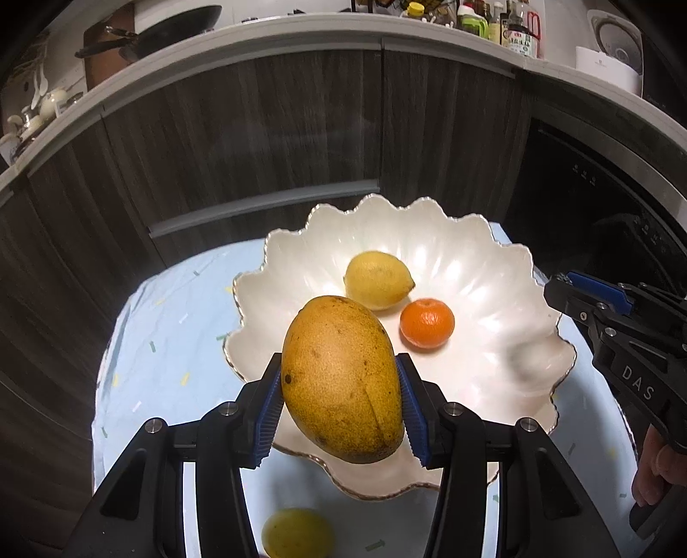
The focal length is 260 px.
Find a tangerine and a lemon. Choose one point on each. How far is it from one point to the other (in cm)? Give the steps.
Tangerine: pixel (427, 322), depth ≈ 20.2 cm
Lemon: pixel (378, 279), depth ≈ 22.1 cm
Offset in the image plane ≈ 5.1 cm
Depth offset = 22.1 − 20.2 = 1.9 cm
Total distance = √(offset in the image plane² + depth offset²) = √(5.1² + 1.9²) = 5.4 cm
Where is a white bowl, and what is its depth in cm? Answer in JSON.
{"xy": [493, 279], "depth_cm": 24.3}
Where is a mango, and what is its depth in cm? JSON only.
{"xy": [341, 378], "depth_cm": 9.0}
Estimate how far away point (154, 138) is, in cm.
37.0
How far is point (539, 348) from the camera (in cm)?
17.5
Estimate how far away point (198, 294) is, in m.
0.28
